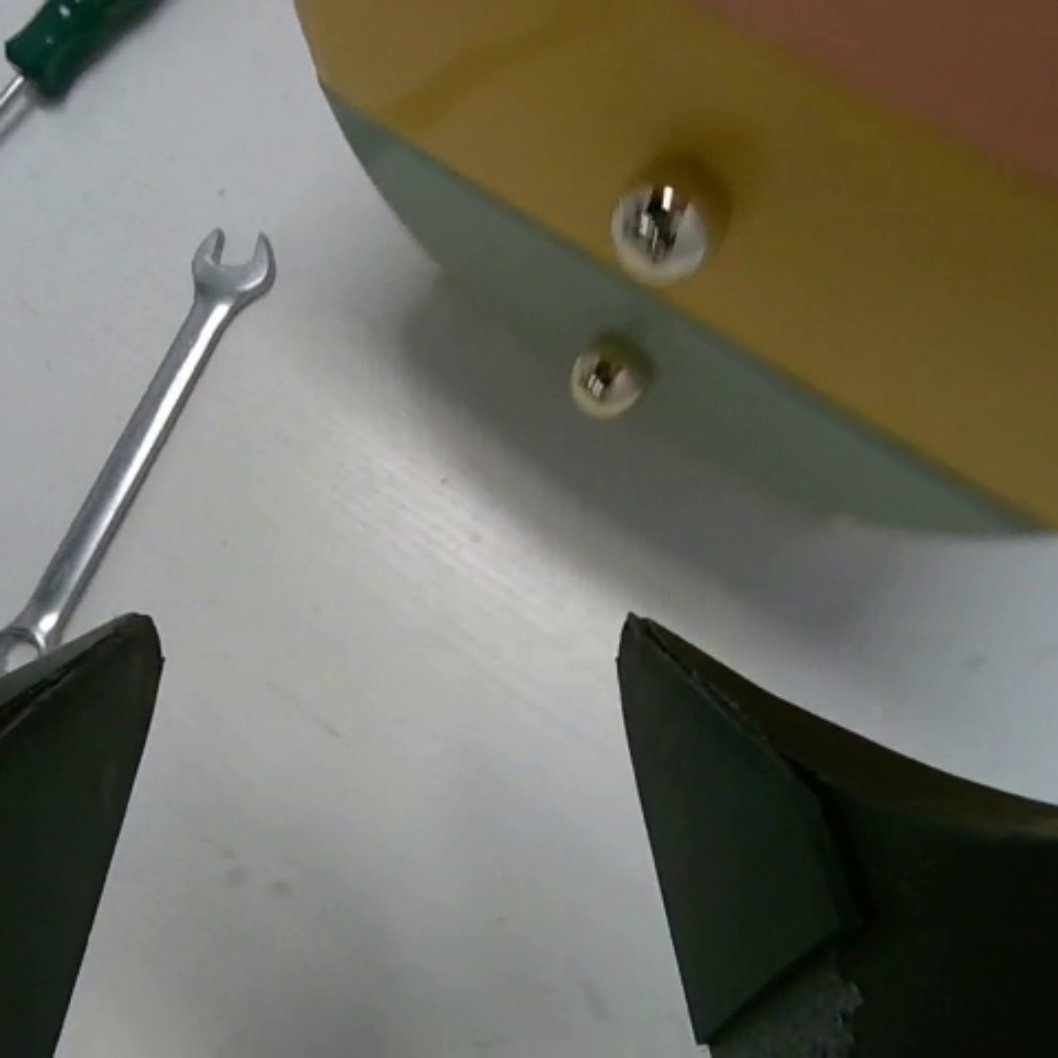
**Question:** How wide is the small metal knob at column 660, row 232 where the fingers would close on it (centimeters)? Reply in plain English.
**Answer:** The width of the small metal knob at column 660, row 232 is 1.7cm.

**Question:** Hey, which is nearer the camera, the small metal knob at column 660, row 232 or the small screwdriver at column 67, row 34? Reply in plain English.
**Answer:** The small metal knob at column 660, row 232 and the small screwdriver at column 67, row 34 differ in depth, and the closer of them is the small metal knob.

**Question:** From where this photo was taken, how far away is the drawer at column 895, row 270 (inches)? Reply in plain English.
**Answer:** The distance between the lens and the drawer at column 895, row 270 is 6.1in.

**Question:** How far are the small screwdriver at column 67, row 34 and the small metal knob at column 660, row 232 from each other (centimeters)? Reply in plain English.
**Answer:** The estimated distance from the small metal knob at column 660, row 232 to the small screwdriver at column 67, row 34 is 29.4cm.

